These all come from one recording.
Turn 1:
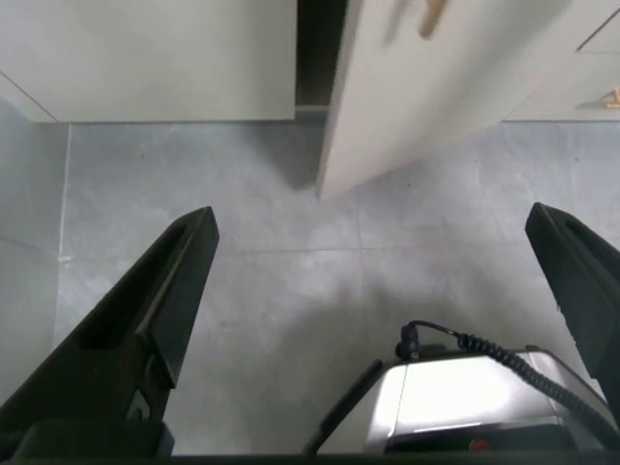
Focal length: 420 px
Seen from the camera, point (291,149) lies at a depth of 84 cm.
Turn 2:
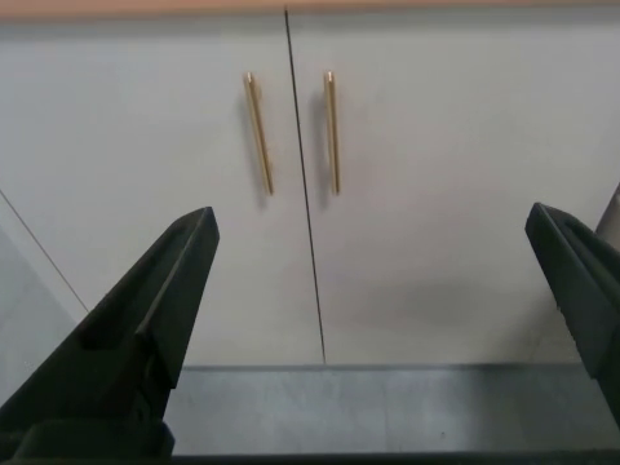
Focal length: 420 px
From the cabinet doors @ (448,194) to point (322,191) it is 16 cm.
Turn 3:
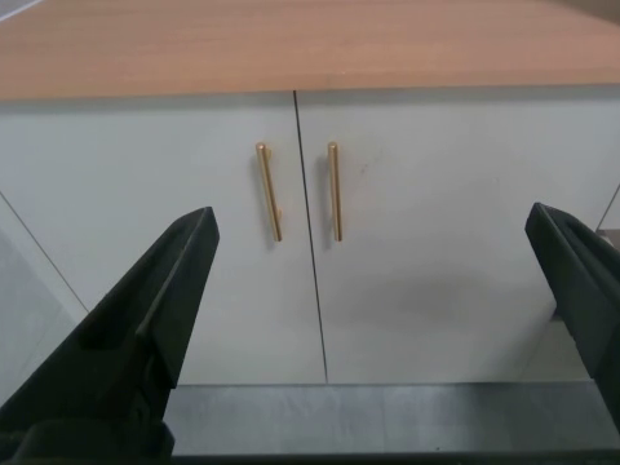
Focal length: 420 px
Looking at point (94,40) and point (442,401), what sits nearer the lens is point (94,40).
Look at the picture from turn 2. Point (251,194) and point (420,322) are 37 cm apart.
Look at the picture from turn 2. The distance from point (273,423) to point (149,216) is 50 cm.
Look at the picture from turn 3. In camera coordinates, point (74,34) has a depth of 52 cm.
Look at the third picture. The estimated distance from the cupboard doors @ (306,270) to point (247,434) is 48 cm.
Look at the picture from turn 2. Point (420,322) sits 70 cm from the camera.
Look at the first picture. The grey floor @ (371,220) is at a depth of 82 cm.
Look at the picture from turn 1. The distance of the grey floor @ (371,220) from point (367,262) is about 8 cm.
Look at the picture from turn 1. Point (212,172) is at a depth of 82 cm.
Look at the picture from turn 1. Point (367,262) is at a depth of 81 cm.
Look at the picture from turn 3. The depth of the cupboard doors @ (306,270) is 62 cm.
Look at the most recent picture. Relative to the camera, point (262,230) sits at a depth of 56 cm.
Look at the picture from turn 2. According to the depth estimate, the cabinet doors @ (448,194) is 51 cm from the camera.
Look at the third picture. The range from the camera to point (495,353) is 76 cm.
